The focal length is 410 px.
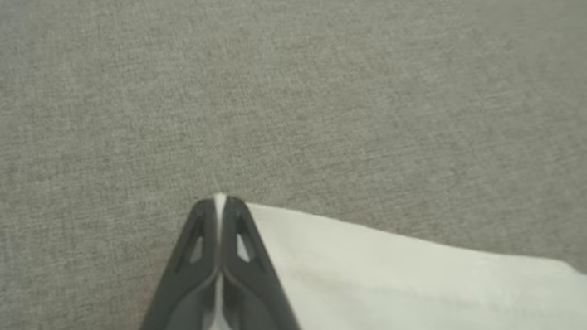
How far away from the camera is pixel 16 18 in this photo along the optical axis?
5.93 inches

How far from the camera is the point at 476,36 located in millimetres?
198

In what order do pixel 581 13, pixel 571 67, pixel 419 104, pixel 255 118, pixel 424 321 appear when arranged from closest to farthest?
pixel 424 321, pixel 255 118, pixel 419 104, pixel 571 67, pixel 581 13

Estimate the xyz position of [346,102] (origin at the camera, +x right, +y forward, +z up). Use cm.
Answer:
(1.9, 16.2, 2.3)

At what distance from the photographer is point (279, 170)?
0.14 m

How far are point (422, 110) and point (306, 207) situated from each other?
64 mm

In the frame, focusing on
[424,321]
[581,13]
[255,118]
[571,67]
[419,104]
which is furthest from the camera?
[581,13]

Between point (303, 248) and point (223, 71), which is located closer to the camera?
point (303, 248)

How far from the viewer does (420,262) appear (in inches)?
5.33

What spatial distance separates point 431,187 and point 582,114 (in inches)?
3.23

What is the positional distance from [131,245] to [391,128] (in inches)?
4.01

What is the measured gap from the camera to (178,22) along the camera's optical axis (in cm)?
16.6

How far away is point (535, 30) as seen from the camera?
0.692 ft

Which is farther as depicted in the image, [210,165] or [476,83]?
[476,83]

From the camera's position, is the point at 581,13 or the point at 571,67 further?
the point at 581,13

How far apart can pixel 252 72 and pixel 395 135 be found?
58 mm

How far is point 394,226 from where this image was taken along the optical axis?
0.14m

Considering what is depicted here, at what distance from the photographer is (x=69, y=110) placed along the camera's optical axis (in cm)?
13.2

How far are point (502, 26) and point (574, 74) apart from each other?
0.04 meters

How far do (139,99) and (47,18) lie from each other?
0.199ft

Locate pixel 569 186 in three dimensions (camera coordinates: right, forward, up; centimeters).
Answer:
(9.8, 16.6, -0.8)

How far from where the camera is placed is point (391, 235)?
0.450 ft

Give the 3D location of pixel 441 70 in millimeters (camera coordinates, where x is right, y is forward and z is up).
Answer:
(59, 182, 38)
